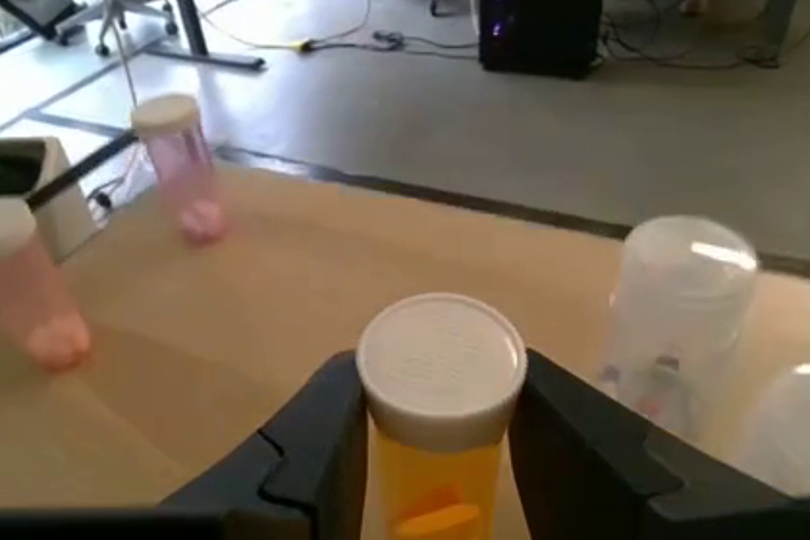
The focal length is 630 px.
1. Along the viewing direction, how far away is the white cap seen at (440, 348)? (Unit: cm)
9.5 centimeters
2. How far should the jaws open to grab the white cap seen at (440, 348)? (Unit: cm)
2.4 centimeters
